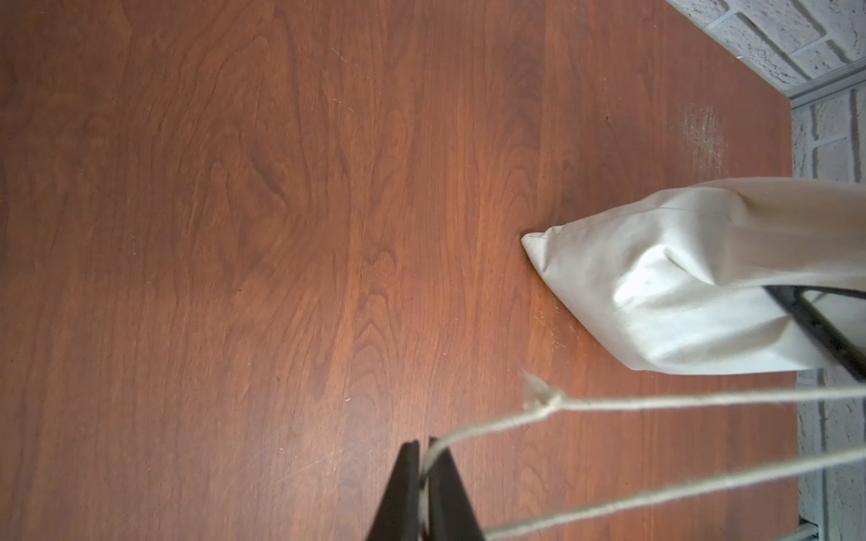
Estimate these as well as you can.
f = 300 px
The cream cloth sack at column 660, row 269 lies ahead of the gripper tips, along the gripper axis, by 12.9 cm.
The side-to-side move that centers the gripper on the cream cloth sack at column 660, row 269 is 16.3 cm to the right.
